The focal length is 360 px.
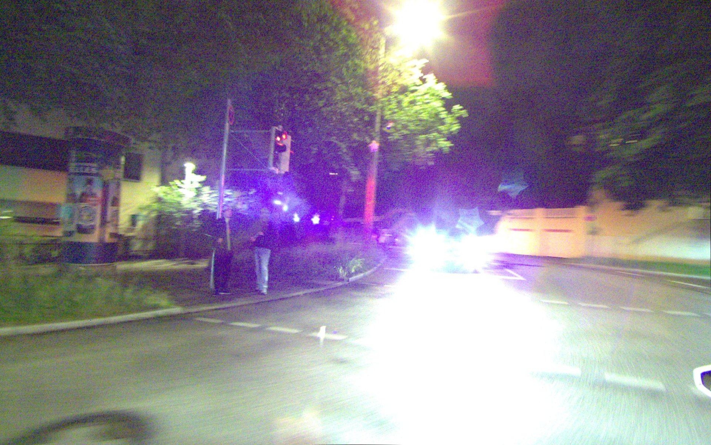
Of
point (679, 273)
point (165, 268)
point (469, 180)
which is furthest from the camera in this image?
point (469, 180)

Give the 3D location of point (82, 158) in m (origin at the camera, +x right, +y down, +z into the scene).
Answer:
(-7.99, -1.85, 10.57)

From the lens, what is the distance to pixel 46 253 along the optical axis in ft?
43.5

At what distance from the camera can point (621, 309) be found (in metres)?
7.00

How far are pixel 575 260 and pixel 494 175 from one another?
1624 centimetres

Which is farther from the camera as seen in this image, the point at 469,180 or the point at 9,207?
the point at 469,180

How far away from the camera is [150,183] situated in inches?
654

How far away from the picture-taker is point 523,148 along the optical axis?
31.4 m

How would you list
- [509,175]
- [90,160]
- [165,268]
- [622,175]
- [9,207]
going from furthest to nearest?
1. [509,175]
2. [622,175]
3. [9,207]
4. [165,268]
5. [90,160]

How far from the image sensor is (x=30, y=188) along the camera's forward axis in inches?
576

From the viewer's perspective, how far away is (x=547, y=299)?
778cm

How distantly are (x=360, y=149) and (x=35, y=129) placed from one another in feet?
46.2

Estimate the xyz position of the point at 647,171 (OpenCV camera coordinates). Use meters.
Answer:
(12.94, -2.30, 16.33)

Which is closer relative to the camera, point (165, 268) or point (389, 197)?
point (165, 268)

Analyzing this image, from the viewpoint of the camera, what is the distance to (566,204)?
2925 cm

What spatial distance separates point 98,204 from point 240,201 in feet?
23.9

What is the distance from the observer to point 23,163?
14.7 meters

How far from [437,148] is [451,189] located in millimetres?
16815

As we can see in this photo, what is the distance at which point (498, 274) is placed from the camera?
37.2 feet

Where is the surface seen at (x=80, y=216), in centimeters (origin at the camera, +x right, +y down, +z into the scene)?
(-802, -26, 1054)

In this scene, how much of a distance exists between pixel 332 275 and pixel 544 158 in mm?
28312

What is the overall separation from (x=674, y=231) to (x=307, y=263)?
2387cm

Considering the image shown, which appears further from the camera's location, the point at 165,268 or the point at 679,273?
the point at 679,273
